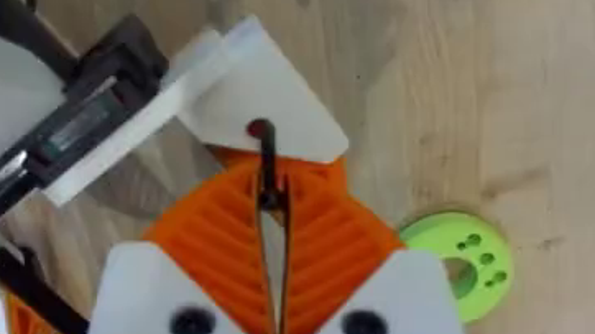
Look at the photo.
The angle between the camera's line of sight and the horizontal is 64 degrees.
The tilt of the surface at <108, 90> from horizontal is 16 degrees.
